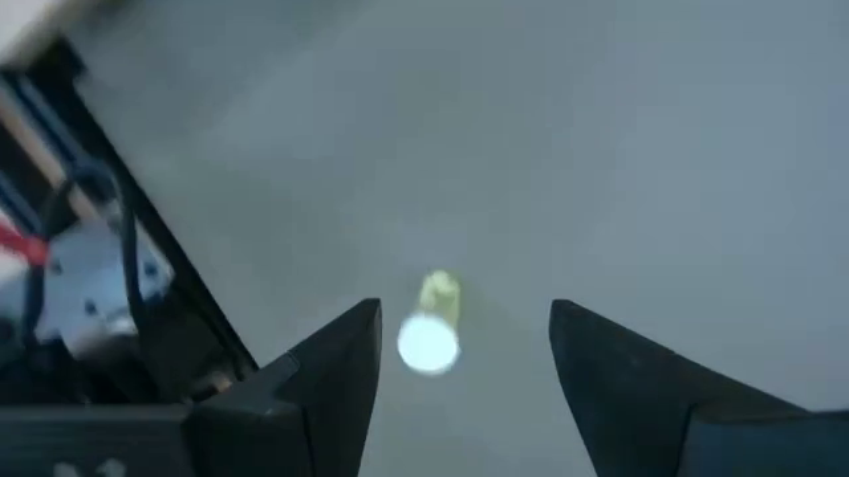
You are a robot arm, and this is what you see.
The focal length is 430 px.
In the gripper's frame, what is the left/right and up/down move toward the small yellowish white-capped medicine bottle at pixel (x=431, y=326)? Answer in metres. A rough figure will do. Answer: left: 0.01 m; down: 0.04 m
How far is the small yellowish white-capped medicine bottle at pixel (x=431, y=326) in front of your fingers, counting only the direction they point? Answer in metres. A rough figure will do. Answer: 0.06 m
